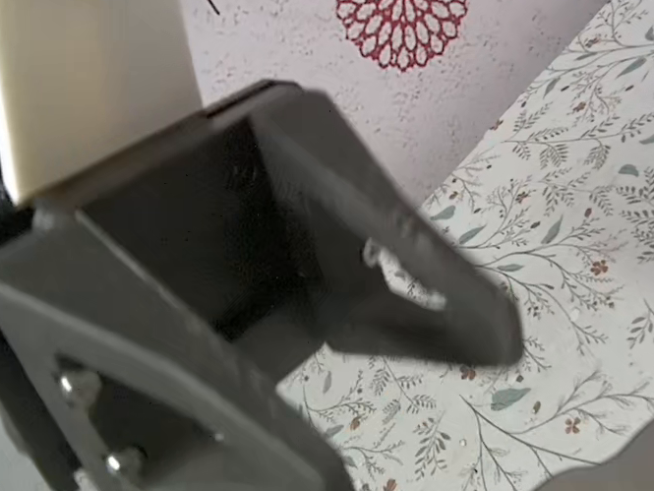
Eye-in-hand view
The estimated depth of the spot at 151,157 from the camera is 6 inches.
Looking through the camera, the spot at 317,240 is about 7 inches away.
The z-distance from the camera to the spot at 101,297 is 5 inches.
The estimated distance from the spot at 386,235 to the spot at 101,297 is 2 inches.
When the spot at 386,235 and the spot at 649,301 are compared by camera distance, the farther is the spot at 649,301.
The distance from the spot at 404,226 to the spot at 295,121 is 2 inches.
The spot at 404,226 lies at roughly 5 inches from the camera.
